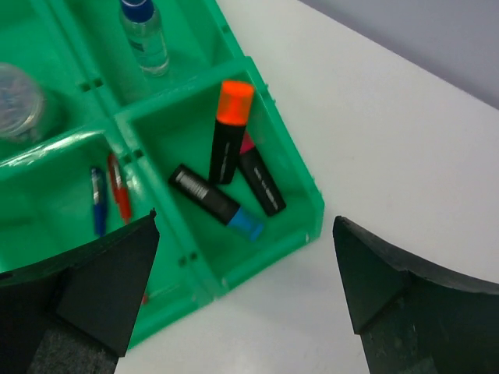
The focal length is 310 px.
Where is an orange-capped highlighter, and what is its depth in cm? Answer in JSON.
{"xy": [227, 132], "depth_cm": 27.1}
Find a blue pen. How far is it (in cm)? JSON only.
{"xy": [97, 201], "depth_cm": 28.4}
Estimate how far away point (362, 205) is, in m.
0.35
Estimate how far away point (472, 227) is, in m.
0.38
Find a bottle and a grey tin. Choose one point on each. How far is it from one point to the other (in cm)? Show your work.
Bottle: pixel (144, 32), depth ~ 23.7 cm
Grey tin: pixel (15, 102), depth ~ 23.7 cm
Difference across the image ~ 11.5 cm
Depth difference = 23.7 - 23.7 = 0.0 cm
Distance = sqrt(difference across the image**2 + depth difference**2) = sqrt(11.5**2 + 0.0**2) = 11.5 cm
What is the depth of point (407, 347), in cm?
7.6
